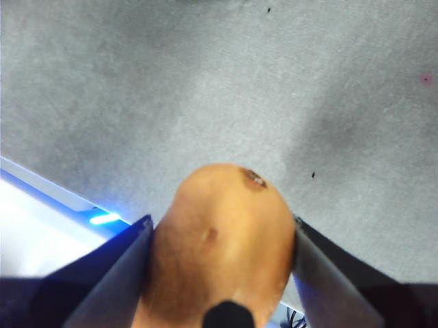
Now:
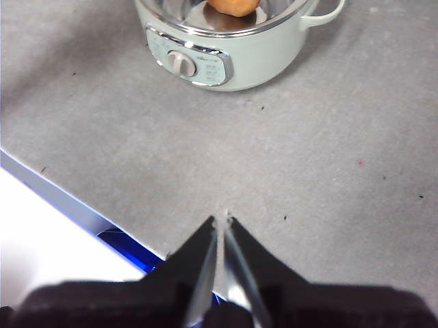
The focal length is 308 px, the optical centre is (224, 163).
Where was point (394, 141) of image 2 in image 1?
out of view
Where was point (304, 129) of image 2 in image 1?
[336, 36]
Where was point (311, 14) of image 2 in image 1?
out of view
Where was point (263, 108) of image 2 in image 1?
[269, 10]
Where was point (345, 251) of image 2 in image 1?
[400, 213]
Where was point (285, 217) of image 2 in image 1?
[312, 174]
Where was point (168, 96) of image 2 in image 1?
[126, 13]
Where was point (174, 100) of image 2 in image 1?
[136, 19]
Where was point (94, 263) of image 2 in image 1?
[82, 251]
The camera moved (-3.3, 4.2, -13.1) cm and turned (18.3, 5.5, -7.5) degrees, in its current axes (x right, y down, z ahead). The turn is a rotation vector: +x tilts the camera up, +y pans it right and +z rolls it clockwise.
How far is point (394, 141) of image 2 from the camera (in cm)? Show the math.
In image 1: out of view, so can't triangulate
Estimated depth ≈ 44.7 cm
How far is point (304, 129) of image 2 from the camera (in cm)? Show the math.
In image 1: (336, 36)
Lens distortion: small
Without the rotation = (336, 36) rotated by (-18.3, -5.5, 7.5) degrees = (305, 155)
Disparity in y = 155 − 129 = 26 px
Pixels from centre = 155 − 163 = -8 px
Depth = (focal length × move down − pixels from centre × move ahead) ÷ disparity = (308 × 4.2 − (-8) × (-13.1)) ÷ 26 = (1293.6 − 104.8) ÷ 26 = 1188.8 ÷ 26 = 45.7 cm
